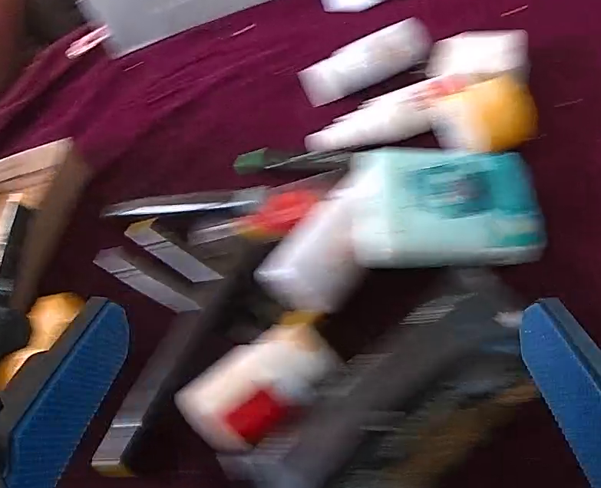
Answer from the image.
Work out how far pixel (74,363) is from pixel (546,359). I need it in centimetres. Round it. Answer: My estimate is 10 centimetres.
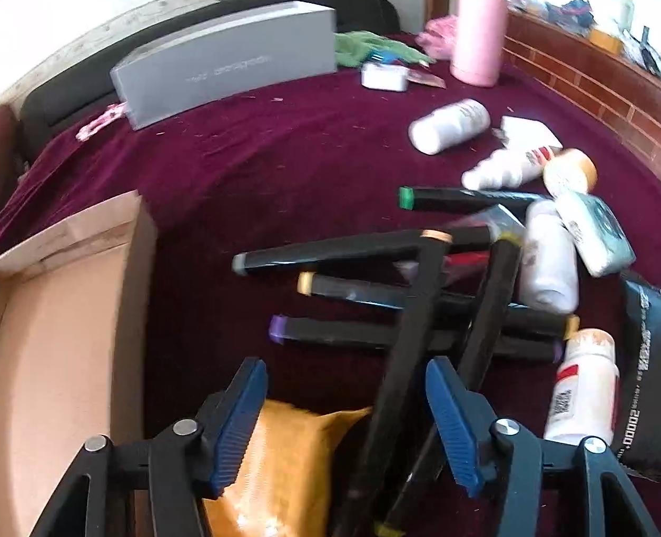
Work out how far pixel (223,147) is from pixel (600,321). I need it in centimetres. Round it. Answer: My estimate is 33 centimetres.
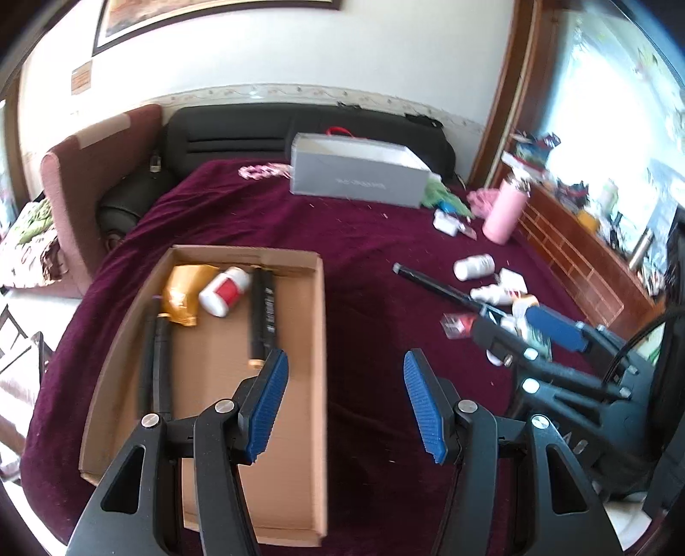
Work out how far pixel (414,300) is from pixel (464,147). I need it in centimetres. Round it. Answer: My estimate is 178 centimetres.
